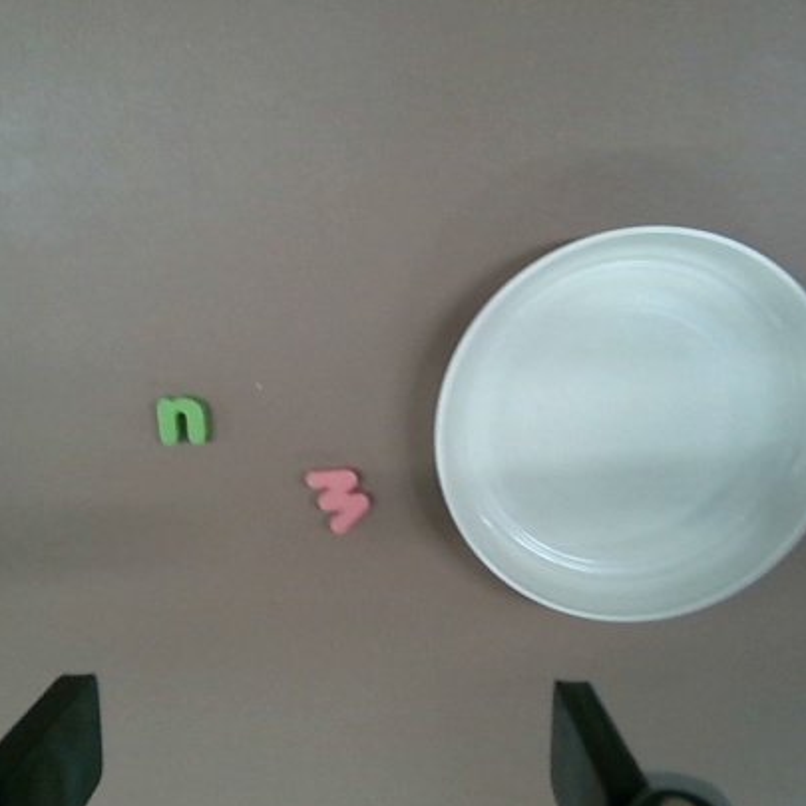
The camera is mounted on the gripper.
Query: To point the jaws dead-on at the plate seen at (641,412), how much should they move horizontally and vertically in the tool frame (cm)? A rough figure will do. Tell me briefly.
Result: Move 14 cm right and 4 cm up.
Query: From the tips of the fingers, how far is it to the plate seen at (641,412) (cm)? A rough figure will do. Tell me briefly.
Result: Looks like 27 cm.
